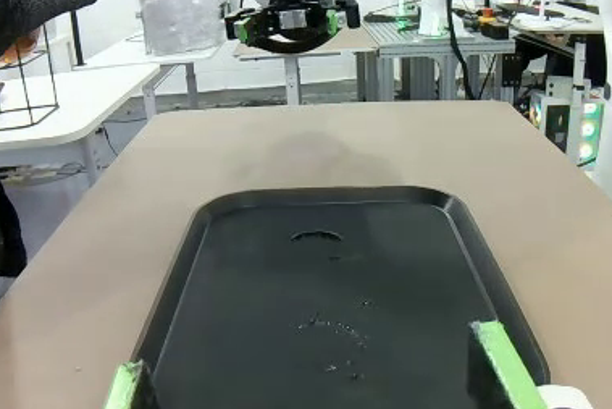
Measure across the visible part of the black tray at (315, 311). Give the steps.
True span ≈ 26.7 cm
Edge pixels: (148, 325), (521, 312)
Apparent span = √((521 - 148)² + (325 - 312)²) = 373 px
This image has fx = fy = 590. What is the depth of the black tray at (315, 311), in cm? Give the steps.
Distance = focal length × true span / apparent span = 590 × 26.7 / 373 = 42.2 cm
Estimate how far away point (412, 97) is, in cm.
278.9
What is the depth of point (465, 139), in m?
0.75
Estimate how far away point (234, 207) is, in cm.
59.7
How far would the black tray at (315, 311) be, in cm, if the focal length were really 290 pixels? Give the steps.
Distance = focal length × true span / apparent span = 290 × 26.7 / 373 = 20.8 cm
